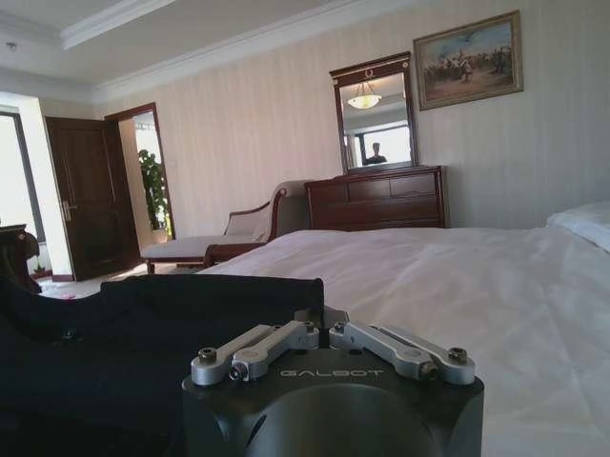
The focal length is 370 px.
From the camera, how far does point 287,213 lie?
3347 mm

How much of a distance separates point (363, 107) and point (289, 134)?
0.830 metres

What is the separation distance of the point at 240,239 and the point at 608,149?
3125 mm

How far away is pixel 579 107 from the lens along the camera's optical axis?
2.792m

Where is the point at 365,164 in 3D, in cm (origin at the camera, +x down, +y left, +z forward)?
(-64.6, -61.7, 354.2)

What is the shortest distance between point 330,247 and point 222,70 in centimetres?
353.9

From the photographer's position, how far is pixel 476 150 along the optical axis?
10.310 feet

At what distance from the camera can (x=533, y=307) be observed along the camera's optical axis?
1.862 ft

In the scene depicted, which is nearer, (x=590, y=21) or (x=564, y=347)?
(x=564, y=347)

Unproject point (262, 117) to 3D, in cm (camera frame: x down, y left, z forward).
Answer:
(-122.6, 40.5, 397.6)

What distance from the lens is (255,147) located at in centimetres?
406.8

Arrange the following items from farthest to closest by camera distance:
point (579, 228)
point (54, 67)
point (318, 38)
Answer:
1. point (54, 67)
2. point (318, 38)
3. point (579, 228)

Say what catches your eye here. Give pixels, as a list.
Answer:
- shirt (143,325)

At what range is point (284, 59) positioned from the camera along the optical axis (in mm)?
3764

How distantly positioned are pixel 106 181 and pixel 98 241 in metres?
0.811

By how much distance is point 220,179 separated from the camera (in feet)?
14.219

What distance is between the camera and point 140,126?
16.176 feet

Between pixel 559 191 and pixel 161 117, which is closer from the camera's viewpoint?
pixel 559 191
